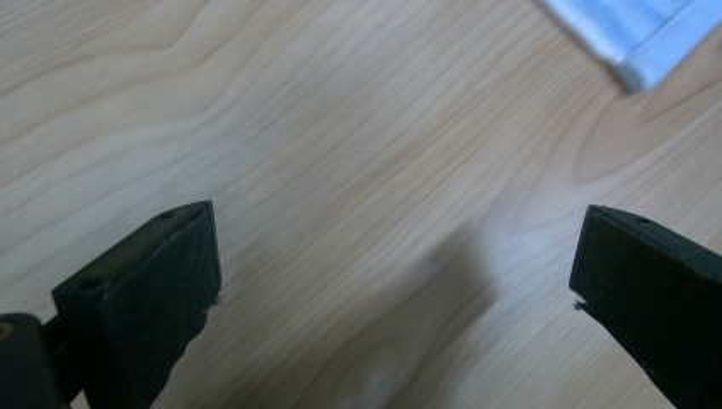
I'd like to know the distance between the surface at (193, 263) and the surface at (276, 99).
1: 31 cm
2: 14 cm
3: 6 cm
Answer: 3: 6 cm
I'd like the distance from the camera to the surface at (53, 161).
1: 6 cm
2: 11 cm
Answer: 2: 11 cm
What's the depth of the surface at (276, 99) in this frame?
1: 19 cm
2: 12 cm
3: 5 cm
4: 8 cm
Answer: 2: 12 cm
Please tell me whether the surface at (436, 297) or the surface at (193, 263) is farther from the camera.
1: the surface at (193, 263)
2: the surface at (436, 297)
Answer: 2: the surface at (436, 297)
